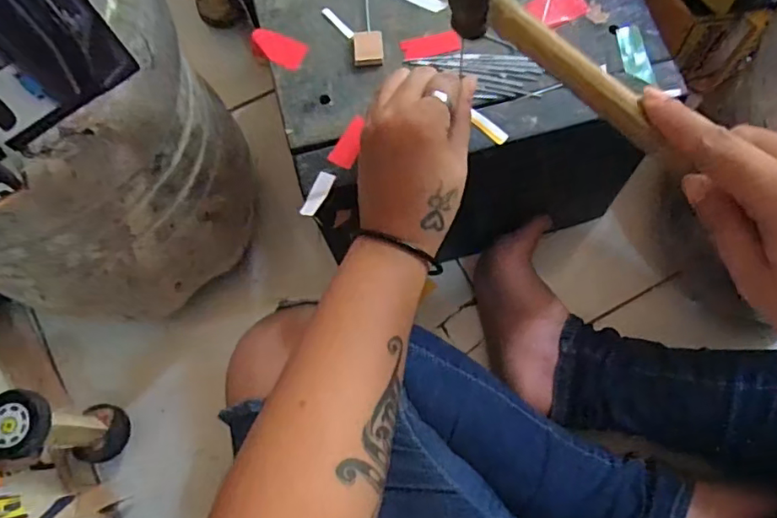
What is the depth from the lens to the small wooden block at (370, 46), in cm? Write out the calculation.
Edge pixels: (368, 30), (368, 67)
Physical size parallel to the image plane ≈ 2.6 cm
Size in pixels = 67 - 30 = 37 px
Focal length ≈ 540 px
Distance = focal length * physical size / size in pixels = 540 * 2.6 / 37 = 37.9 cm
